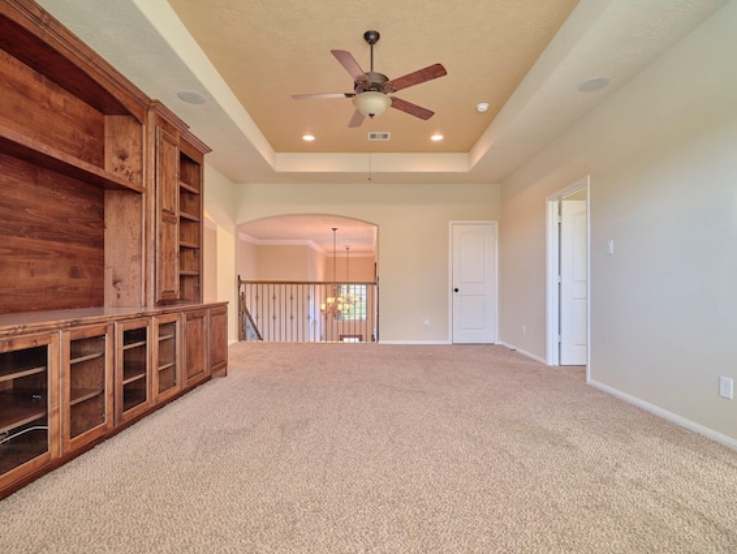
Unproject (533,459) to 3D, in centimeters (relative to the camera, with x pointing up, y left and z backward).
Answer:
(-101, -91, -199)

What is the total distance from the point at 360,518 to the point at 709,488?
5.49 feet

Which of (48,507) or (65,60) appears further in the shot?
(65,60)

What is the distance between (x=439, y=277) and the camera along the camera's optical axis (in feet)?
20.9

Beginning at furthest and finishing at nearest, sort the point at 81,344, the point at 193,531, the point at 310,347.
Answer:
the point at 310,347
the point at 81,344
the point at 193,531

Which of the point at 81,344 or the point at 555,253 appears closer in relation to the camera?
the point at 81,344

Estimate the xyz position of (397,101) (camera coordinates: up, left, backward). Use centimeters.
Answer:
(149, -25, -321)

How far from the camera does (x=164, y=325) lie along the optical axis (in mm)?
2894

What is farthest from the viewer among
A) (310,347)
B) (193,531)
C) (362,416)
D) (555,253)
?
(310,347)

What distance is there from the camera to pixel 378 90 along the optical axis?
2.99 meters

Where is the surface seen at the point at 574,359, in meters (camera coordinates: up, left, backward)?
(-1.03, -2.58, -4.56)

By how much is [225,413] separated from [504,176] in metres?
5.32

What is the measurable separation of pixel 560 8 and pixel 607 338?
2.73 metres

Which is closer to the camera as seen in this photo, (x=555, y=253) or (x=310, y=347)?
(x=555, y=253)

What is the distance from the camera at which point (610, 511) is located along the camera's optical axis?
1.51 m

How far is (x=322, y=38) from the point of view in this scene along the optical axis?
3.08 m

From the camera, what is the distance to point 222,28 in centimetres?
297

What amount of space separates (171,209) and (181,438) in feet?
6.40

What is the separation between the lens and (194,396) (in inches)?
125

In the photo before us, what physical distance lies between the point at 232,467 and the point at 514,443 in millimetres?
1632

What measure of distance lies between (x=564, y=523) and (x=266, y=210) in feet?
19.4

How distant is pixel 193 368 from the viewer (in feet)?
10.8

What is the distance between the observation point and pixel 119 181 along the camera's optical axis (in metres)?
2.68
